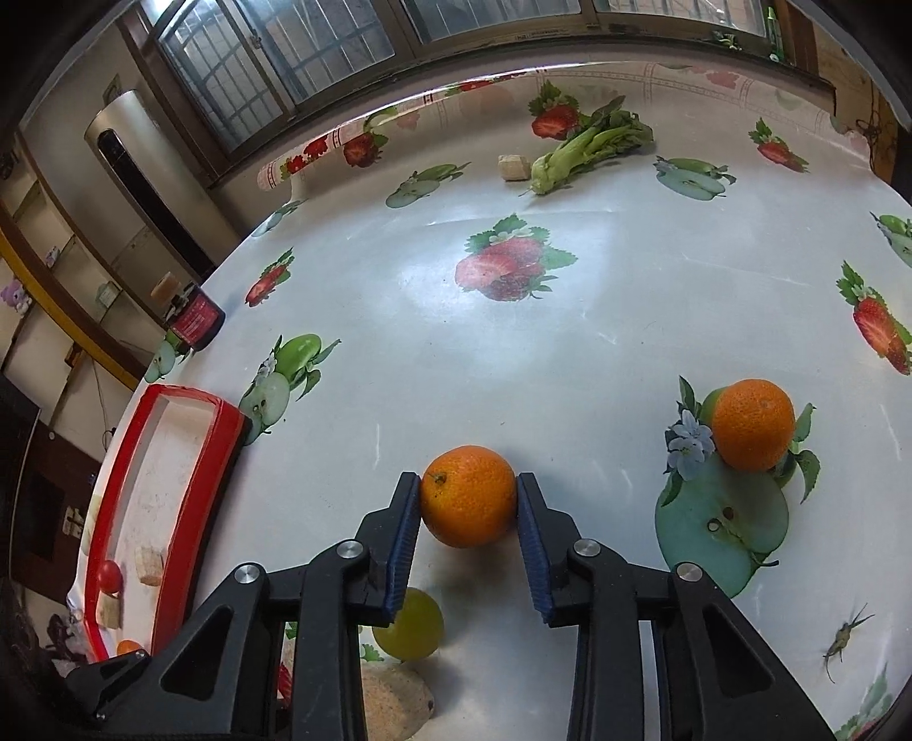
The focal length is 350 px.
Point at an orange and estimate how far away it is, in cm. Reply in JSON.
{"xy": [468, 493], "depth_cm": 10.7}
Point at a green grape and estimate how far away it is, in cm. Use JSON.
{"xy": [411, 624], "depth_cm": 9.6}
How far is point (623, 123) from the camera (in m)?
0.228
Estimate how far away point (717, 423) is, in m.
0.106
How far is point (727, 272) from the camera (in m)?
0.152
